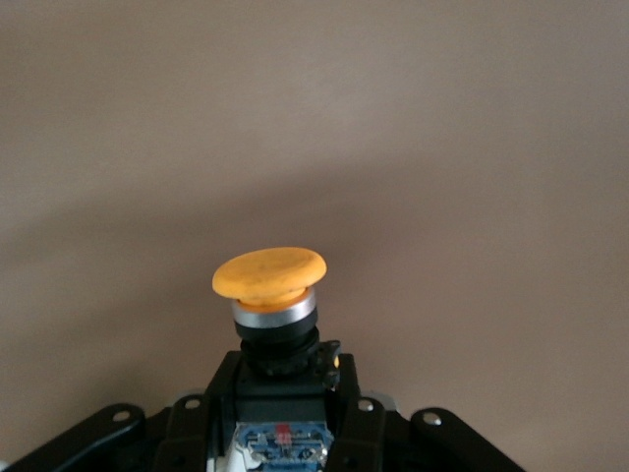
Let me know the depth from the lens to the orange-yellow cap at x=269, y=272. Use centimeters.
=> Somewhere near 13.7 cm.
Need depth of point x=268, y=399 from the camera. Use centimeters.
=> 13.7 cm, roughly.
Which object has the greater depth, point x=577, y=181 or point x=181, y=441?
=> I'd go with point x=577, y=181.
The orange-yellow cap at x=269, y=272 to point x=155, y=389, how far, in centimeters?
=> Approximately 42.9 cm.
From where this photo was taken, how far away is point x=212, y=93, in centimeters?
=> 39.5 cm from the camera.
